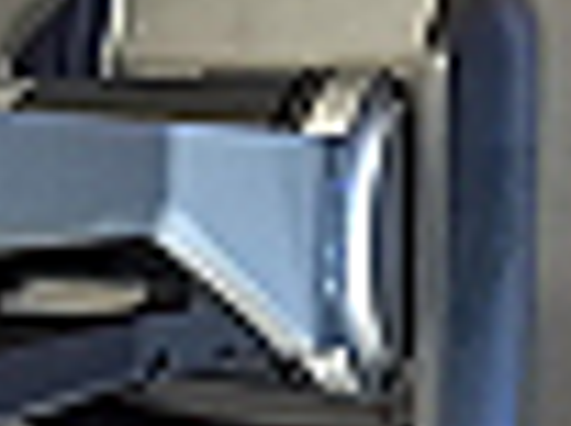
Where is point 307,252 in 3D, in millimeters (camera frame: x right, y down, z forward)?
(7, 12, 327)

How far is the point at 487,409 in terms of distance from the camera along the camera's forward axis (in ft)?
1.25

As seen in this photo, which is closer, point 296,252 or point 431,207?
point 296,252

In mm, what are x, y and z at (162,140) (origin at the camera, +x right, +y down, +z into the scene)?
(-32, -19, 267)

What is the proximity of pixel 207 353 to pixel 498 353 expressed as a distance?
5.04 inches

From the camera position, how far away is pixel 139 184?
254 millimetres

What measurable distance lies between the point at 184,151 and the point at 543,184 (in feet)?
0.54

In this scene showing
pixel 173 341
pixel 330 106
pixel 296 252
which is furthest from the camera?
pixel 330 106

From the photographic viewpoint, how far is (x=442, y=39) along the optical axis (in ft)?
1.24

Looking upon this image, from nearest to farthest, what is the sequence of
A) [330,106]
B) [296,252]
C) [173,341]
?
[173,341] < [296,252] < [330,106]

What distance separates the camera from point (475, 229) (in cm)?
38.0

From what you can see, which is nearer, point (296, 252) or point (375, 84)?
point (296, 252)

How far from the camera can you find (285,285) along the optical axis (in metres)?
0.32

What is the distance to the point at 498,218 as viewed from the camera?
0.38m

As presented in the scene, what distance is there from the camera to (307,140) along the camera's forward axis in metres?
0.33

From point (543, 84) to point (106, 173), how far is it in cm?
20.9

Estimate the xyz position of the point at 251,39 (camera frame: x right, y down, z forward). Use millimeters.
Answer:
(-16, -85, 491)

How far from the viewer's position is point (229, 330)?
31.3 cm

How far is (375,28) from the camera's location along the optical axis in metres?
0.46

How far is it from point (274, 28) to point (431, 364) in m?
0.20

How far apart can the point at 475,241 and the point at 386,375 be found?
0.199 feet

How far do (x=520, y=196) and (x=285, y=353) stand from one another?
0.375ft
